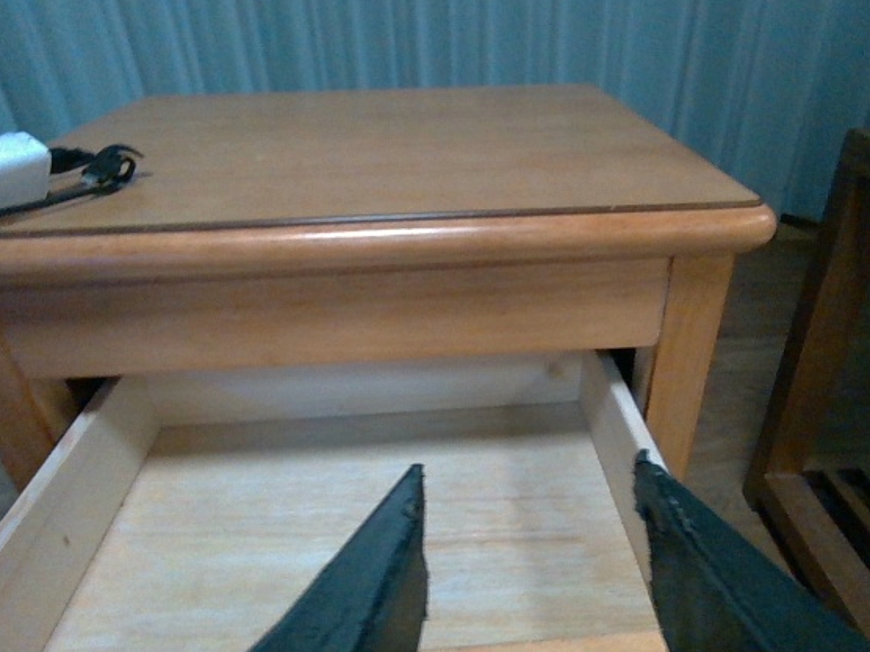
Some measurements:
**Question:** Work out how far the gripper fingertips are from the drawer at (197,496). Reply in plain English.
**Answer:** Measured at the fingertips, my distance to the drawer at (197,496) is 390 mm.

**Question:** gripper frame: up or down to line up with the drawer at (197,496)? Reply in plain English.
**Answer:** For pointing at the drawer at (197,496), the required vertical shift in the tool frame is down.

